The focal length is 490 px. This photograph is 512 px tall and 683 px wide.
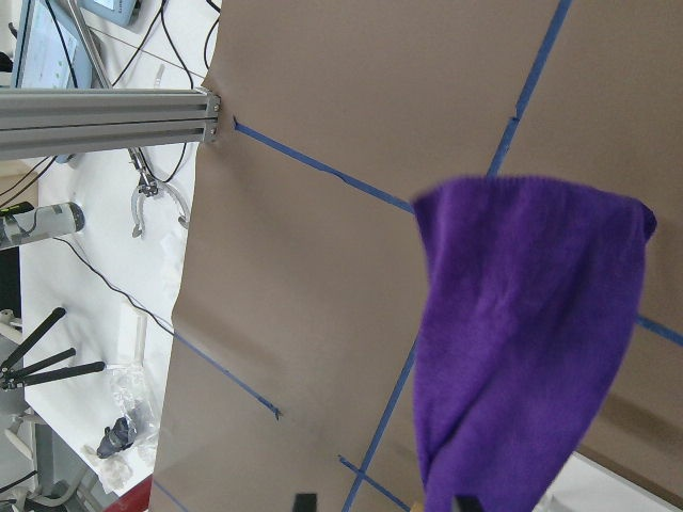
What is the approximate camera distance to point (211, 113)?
0.662 m

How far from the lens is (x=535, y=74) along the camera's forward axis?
18.09 inches

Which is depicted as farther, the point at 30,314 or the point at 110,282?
the point at 30,314

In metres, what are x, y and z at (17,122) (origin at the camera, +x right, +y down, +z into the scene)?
(-0.308, -0.125, 0.466)

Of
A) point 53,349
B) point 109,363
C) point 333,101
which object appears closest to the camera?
point 333,101

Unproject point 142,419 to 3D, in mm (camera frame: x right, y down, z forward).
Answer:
(-468, 387, 1152)

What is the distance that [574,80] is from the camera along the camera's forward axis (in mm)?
443

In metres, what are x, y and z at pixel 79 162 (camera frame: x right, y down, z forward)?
(-0.566, -0.197, 1.060)

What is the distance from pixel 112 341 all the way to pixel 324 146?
0.856 meters

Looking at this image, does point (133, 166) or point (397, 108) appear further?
point (133, 166)

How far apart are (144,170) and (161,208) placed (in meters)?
0.078

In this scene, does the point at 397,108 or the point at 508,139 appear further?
the point at 397,108

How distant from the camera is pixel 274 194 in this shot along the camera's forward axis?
2.180 feet

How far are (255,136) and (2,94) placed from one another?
28.4cm

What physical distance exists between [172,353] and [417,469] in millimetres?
478

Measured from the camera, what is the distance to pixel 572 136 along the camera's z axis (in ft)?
1.497

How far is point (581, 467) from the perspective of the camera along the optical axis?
534 millimetres

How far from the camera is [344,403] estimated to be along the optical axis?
0.699 metres

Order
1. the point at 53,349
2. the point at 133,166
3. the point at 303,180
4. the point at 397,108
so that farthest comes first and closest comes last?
the point at 53,349 → the point at 133,166 → the point at 303,180 → the point at 397,108

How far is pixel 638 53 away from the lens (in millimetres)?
413

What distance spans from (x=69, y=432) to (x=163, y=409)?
2.330 feet

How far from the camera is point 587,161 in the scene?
45.5 cm

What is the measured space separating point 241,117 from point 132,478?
1079 mm
